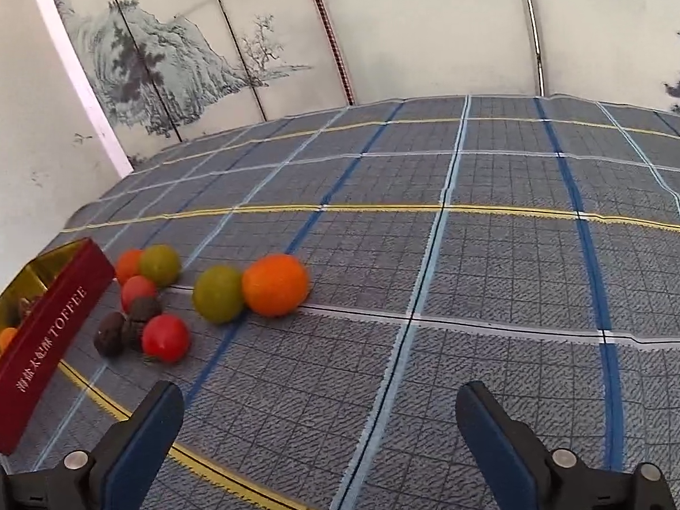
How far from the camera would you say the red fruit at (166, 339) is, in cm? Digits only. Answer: 19.9
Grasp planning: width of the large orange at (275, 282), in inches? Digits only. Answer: 1.6
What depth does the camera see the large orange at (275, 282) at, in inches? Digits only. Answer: 7.7
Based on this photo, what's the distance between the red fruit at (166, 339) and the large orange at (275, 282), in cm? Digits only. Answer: 7.6
